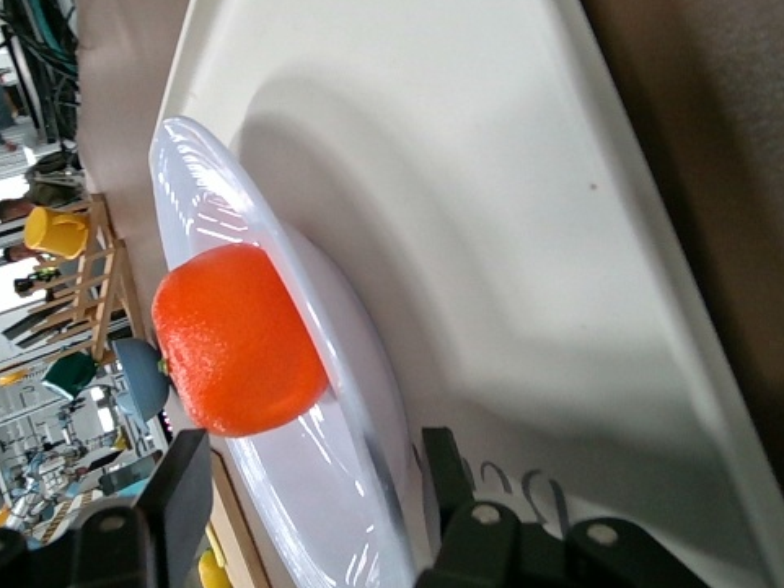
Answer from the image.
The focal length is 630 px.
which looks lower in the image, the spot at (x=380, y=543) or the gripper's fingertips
the spot at (x=380, y=543)
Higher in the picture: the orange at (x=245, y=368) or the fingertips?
the orange at (x=245, y=368)
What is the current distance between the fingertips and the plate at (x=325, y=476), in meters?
0.121
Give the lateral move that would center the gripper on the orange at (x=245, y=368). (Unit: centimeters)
2.6 to the left
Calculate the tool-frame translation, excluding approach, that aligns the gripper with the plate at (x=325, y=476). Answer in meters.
0.002 to the left / 0.062 down
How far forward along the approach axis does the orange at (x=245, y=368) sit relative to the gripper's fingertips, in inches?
2.0
